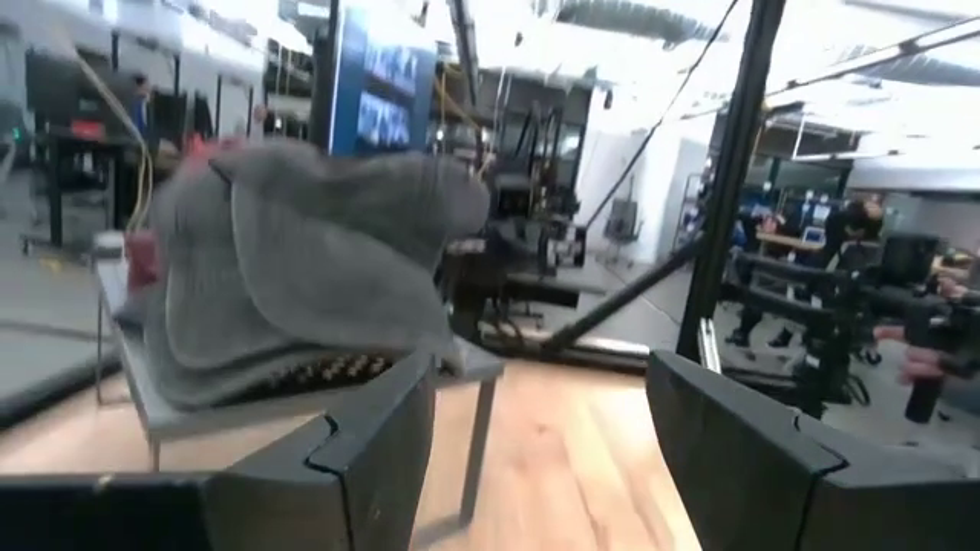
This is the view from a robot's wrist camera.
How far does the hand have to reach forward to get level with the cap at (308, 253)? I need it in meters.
0.15 meters in the pointing direction.

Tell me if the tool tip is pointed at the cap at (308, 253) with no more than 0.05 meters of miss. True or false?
False

